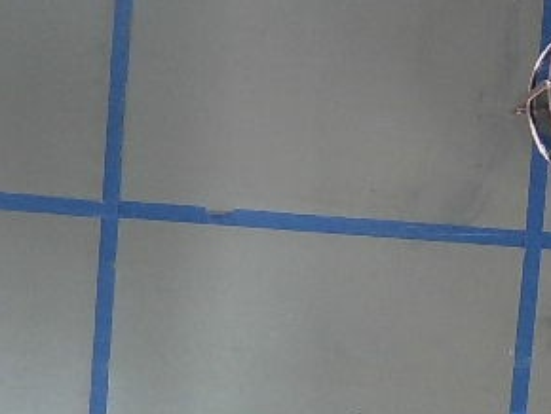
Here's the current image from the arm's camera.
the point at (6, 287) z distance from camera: 53 cm
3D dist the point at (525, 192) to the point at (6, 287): 30 cm
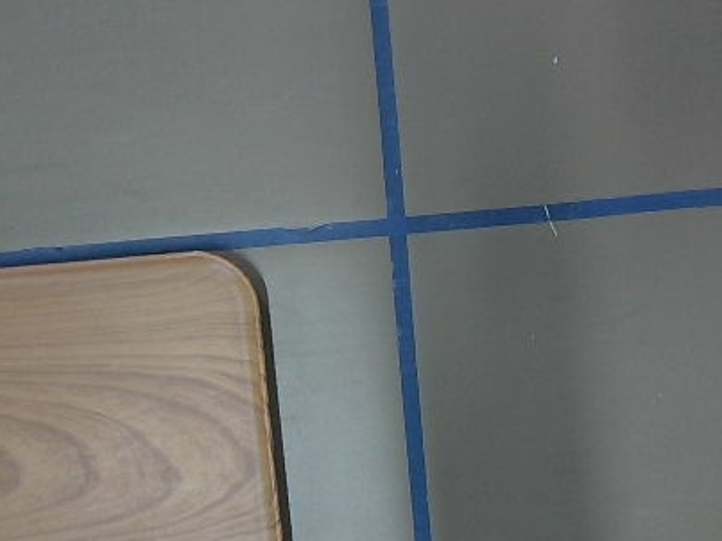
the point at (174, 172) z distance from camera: 48 cm
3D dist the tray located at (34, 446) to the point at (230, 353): 13 cm
